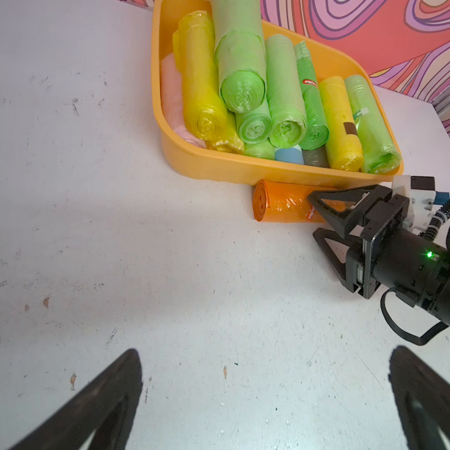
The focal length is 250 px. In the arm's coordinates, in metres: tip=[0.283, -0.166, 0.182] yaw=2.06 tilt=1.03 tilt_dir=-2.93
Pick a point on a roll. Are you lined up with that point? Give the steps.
Roll: at (281, 203)
Spot straight below the gripper: (185, 366)
Offset right in the picture: about 0.078 m
Offset up in the picture: about 0.157 m
Picture right, in the arm's axes = (cos(yaw), sin(yaw)) = (cos(2.06), sin(2.06)) = (-0.470, 0.883)
Picture up, in the arm's axes = (-sin(yaw), cos(yaw)) = (-0.883, -0.470)
Move = offset right * picture right + offset up * picture up = 0.078 * (-0.470, 0.883) + 0.157 * (-0.883, -0.470) = (-0.175, -0.005) m
Goal = tip + move = (0.283, -0.166) + (-0.175, -0.005) = (0.108, -0.171) m
Distance to move = sqrt((-0.175)^2 + (-0.005)^2) = 0.175 m
Lined up (within 0.02 m)? 0.175 >= 0.02, so no
